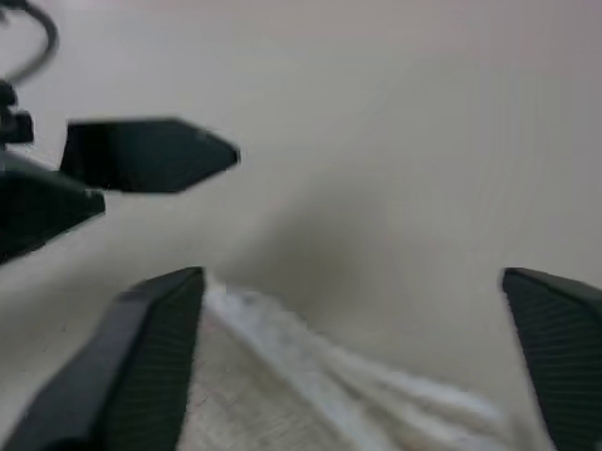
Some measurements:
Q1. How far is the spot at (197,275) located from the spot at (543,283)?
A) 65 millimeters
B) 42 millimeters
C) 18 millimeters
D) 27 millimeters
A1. A

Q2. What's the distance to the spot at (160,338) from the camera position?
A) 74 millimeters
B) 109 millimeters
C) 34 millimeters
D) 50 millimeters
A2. A

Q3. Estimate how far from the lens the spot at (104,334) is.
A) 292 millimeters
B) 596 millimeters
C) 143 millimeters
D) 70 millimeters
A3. D

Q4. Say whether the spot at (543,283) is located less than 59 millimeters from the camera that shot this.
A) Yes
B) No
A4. B

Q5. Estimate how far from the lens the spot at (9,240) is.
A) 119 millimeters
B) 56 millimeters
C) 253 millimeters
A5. A

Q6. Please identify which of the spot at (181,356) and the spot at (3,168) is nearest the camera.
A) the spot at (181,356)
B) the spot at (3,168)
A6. A

